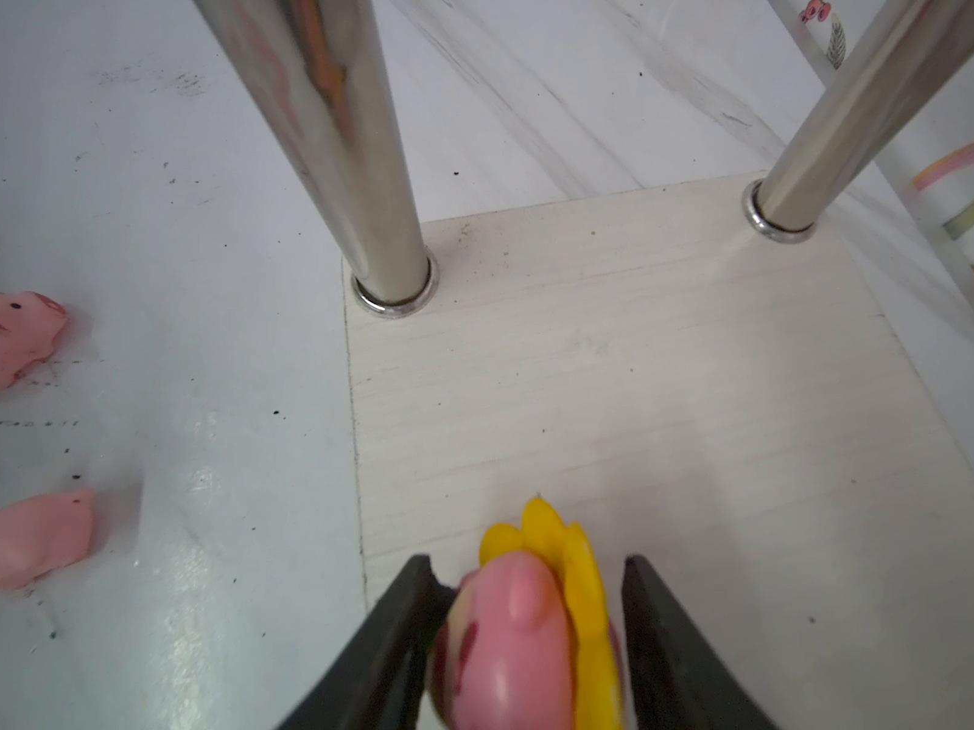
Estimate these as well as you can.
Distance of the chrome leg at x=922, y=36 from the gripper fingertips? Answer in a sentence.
The Euclidean distance from the gripper fingertips to the chrome leg at x=922, y=36 is 16.5 cm.
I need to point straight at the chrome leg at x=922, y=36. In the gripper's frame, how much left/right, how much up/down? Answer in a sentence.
To line the gripper up with the chrome leg at x=922, y=36 in its own frame, it should move 10.7 cm to the right and 10.7 cm up.
